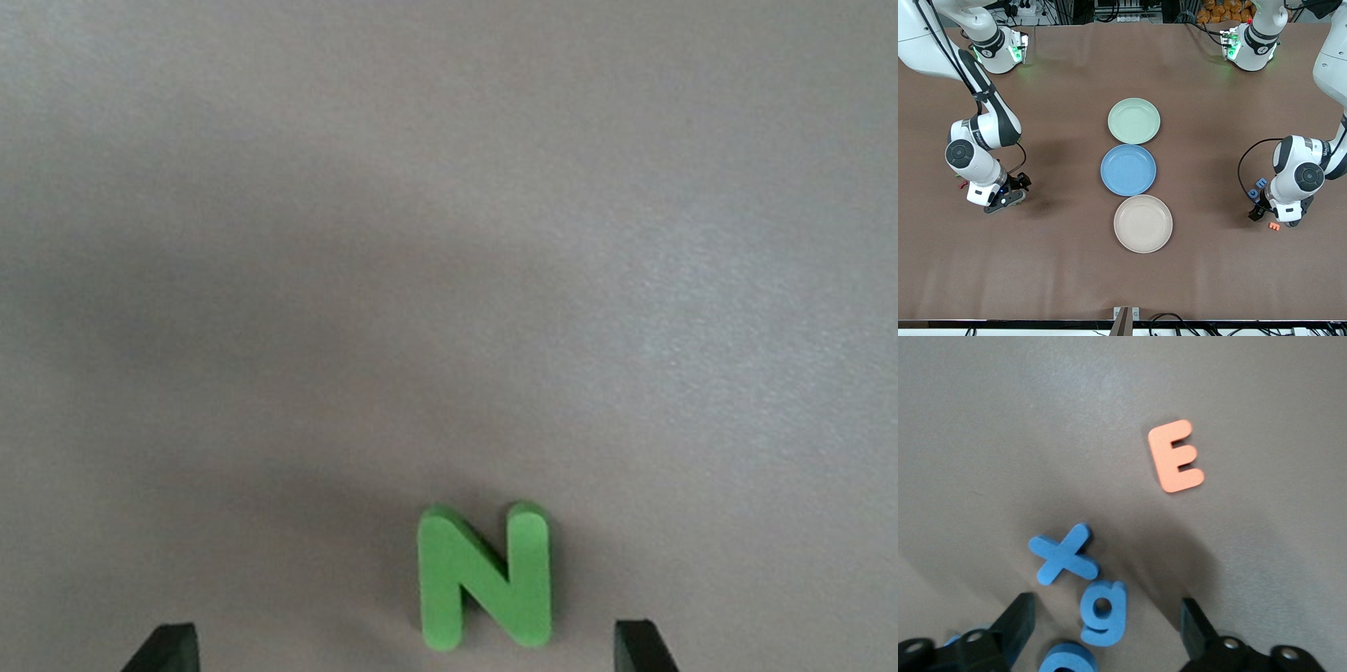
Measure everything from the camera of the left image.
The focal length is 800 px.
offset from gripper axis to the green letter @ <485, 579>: right 17 mm; up 7 mm
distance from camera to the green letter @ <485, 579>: 178 mm
